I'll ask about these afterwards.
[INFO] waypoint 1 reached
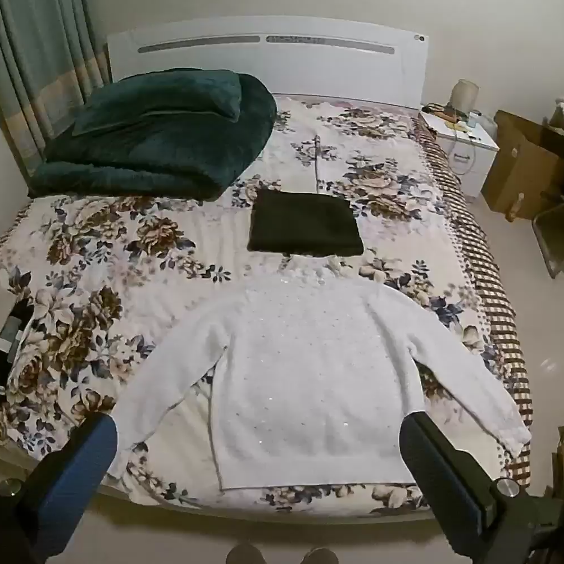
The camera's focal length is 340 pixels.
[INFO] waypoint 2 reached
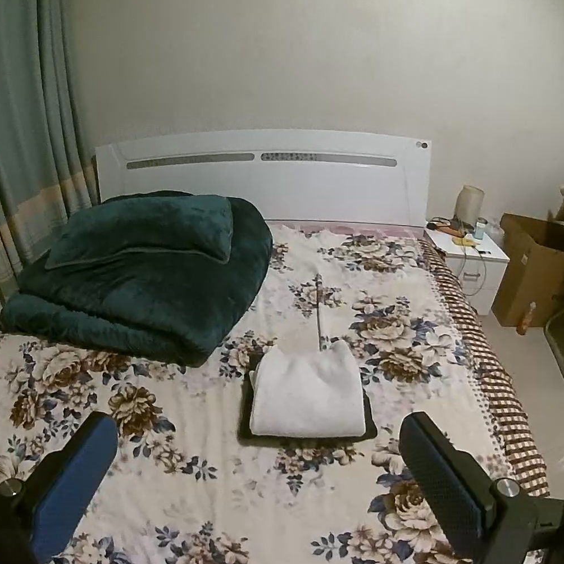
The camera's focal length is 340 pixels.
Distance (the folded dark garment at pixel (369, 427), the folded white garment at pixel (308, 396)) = 17 centimetres
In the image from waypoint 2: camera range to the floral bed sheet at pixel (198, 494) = 64 centimetres
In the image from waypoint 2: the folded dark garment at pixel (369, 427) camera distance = 74 centimetres
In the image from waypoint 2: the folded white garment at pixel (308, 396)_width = 24 centimetres
